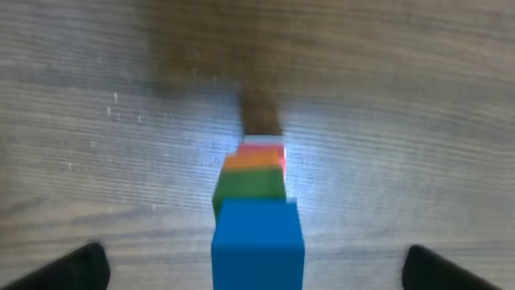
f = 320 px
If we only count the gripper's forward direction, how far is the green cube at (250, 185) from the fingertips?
41mm
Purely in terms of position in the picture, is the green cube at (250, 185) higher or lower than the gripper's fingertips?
higher
